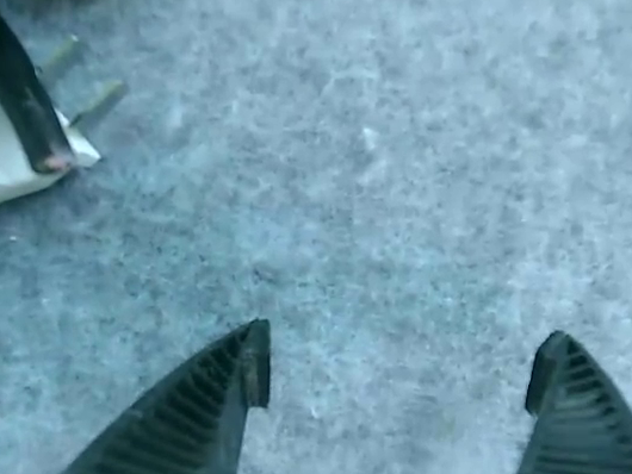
Pixel (x=248, y=111) appears at a camera distance of 4.7 inches.
Pixel (x=322, y=424) appears at a camera distance of 5.0 inches.
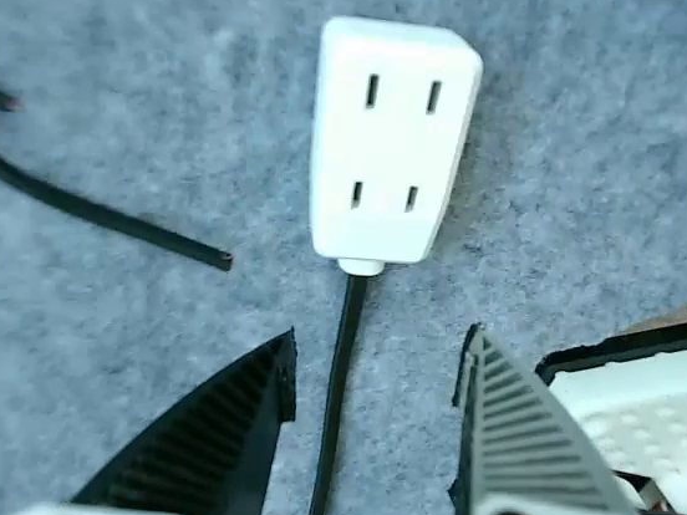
The white outlet socket at (x=388, y=142) appears at a camera distance of 4.5 inches.
Pixel (x=296, y=142) appears at a camera distance of 5.2 inches.
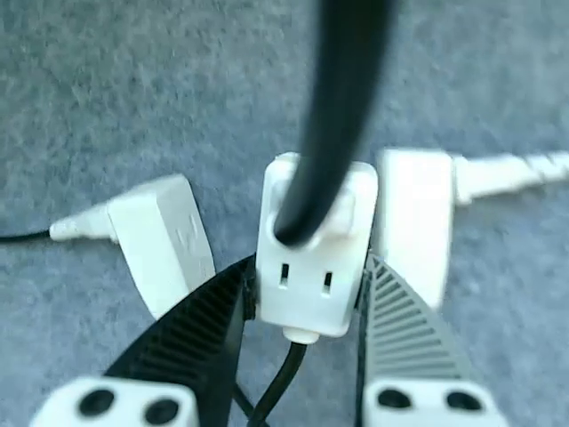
Pixel (x=500, y=392) appears at a camera distance of 6.7 inches.
The white outlet socket at (x=313, y=268) appears at a camera distance of 4.5 inches.
